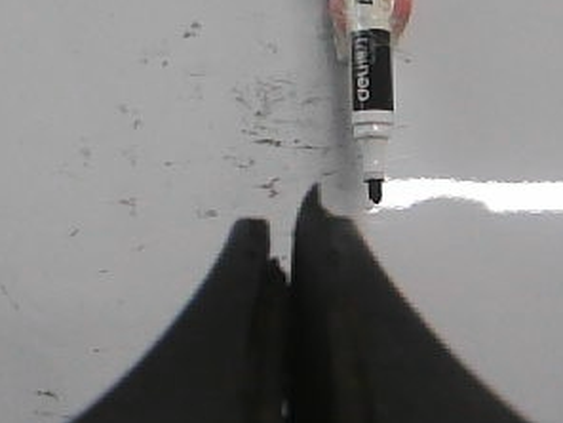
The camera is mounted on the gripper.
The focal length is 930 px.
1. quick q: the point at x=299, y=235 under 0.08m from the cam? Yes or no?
no
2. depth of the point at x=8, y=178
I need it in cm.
Maybe 33.9cm.
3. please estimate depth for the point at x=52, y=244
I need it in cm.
It's about 33.8cm away.
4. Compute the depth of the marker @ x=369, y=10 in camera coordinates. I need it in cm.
About 31.3cm.
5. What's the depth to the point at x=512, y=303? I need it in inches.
It's roughly 13.1in from the lens.
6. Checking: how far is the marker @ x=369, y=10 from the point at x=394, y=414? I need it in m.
roughly 0.255m
